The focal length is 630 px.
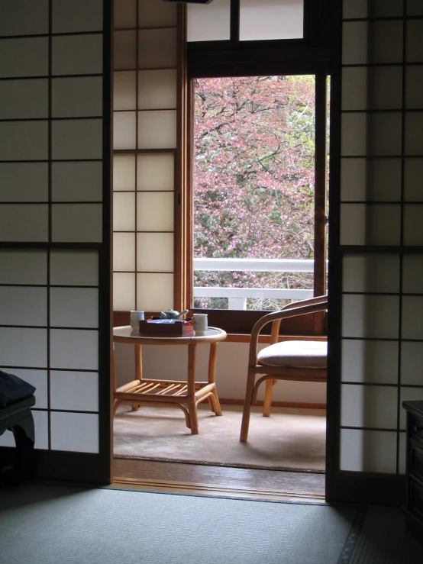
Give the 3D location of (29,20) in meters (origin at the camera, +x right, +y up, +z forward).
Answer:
(-0.83, 1.19, 2.88)

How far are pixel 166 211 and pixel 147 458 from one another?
1.94m

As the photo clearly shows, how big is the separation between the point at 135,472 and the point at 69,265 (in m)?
1.00

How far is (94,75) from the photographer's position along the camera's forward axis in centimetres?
281

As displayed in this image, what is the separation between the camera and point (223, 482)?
283 centimetres

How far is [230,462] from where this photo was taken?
124 inches

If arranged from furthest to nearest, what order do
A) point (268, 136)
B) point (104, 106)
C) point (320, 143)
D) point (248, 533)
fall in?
point (268, 136)
point (320, 143)
point (104, 106)
point (248, 533)

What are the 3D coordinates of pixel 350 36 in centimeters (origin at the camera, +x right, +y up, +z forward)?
(57, 102, 263)

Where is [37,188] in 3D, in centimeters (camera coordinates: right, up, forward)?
(-80, 43, 291)

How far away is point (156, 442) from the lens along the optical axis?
349 cm

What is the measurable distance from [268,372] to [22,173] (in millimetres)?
1651

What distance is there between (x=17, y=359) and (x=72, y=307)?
372 millimetres

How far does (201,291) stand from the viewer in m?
6.08

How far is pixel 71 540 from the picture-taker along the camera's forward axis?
2.20 metres

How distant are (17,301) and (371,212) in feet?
5.38

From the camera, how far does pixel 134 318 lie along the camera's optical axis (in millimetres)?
3893

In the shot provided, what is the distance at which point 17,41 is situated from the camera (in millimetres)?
2898

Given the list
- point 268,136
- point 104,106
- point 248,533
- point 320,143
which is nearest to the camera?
point 248,533

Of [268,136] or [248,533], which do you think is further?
[268,136]

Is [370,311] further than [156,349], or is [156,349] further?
[156,349]

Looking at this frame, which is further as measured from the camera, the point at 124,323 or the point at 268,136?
the point at 268,136

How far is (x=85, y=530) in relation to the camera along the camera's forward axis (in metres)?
2.28

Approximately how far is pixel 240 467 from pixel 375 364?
88cm
